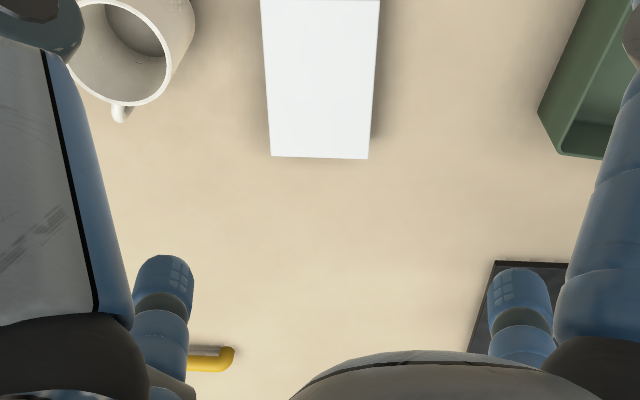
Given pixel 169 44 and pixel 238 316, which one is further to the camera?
pixel 238 316

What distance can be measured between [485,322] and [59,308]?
731mm

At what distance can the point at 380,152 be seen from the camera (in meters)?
0.562

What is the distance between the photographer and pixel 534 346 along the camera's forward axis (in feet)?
0.506

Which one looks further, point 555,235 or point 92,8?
point 555,235

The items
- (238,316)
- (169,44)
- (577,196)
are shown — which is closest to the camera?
(169,44)

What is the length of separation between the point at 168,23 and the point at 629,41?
1.297 feet

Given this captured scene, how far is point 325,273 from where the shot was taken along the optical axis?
69.1cm

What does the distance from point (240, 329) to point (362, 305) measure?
192 millimetres

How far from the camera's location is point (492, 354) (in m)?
0.161

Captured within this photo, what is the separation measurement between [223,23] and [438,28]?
0.198 metres

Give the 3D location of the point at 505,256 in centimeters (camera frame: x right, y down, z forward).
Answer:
(23.3, 7.1, 65.2)

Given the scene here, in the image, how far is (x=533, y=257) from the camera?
0.650m

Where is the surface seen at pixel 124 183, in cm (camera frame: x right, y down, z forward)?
(-23.0, -1.9, 61.1)

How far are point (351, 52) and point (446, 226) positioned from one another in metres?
0.266

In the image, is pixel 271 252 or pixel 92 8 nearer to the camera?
pixel 92 8

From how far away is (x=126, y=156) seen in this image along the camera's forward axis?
58.5 centimetres

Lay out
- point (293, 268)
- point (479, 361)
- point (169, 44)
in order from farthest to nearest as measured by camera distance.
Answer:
point (293, 268) > point (169, 44) > point (479, 361)

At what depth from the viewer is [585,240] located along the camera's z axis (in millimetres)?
61

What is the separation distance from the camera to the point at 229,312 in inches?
29.75

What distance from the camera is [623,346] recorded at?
50 mm

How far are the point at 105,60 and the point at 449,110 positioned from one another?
1.082 feet

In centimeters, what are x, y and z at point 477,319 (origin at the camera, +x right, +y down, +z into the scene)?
(22.0, 16.7, 72.5)
